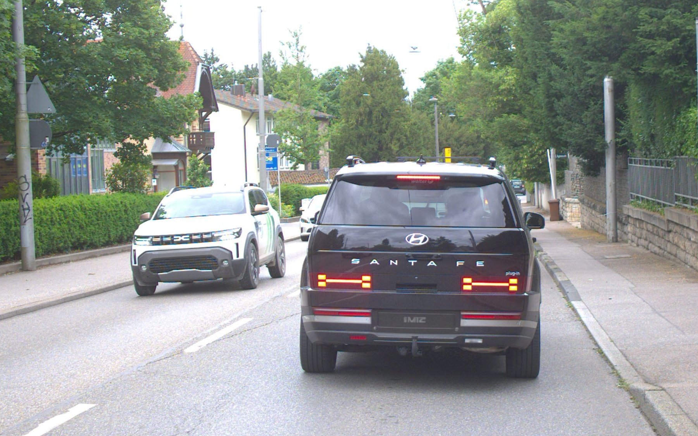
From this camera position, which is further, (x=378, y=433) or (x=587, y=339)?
(x=587, y=339)

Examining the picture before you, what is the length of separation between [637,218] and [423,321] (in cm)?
2137

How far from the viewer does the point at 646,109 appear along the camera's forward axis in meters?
27.9

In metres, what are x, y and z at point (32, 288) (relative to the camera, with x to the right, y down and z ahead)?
(-5.15, 1.15, 21.58)

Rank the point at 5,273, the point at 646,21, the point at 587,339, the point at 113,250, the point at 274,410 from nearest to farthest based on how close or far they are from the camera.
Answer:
the point at 274,410 < the point at 587,339 < the point at 646,21 < the point at 5,273 < the point at 113,250

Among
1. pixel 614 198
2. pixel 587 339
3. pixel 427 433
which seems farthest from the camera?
pixel 614 198

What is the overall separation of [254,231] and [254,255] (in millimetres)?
417

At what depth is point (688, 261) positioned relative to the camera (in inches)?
874

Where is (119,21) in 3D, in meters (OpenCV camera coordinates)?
(-6.34, -5.40, 36.55)

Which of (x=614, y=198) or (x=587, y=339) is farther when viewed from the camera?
(x=614, y=198)

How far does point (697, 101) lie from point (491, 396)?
12252 mm

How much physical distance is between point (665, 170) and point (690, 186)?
11.8 feet

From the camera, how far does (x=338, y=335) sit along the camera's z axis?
9.60 meters

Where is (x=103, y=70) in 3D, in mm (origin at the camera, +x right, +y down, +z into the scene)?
(-6662, -3966, 35888)

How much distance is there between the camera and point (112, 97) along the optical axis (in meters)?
37.0

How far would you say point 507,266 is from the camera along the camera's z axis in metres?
9.43

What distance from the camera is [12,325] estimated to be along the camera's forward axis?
1654cm

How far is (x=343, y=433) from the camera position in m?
8.26

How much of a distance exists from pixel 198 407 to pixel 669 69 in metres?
12.8

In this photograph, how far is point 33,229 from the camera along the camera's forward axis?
26.2m

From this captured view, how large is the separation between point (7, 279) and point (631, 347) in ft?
47.9

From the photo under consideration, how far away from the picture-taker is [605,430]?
27.9 ft
